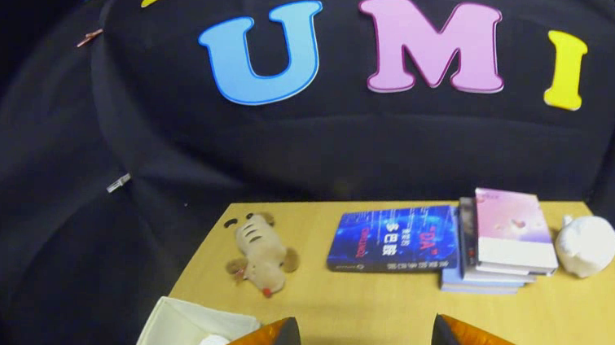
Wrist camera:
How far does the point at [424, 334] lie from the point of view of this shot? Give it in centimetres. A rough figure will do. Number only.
34
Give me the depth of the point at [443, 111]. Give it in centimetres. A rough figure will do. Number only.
63
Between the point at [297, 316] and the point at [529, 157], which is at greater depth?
point at [529, 157]
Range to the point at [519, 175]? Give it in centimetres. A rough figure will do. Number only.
64
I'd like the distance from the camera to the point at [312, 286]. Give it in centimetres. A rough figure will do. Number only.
53
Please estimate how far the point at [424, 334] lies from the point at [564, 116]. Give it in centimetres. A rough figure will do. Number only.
78
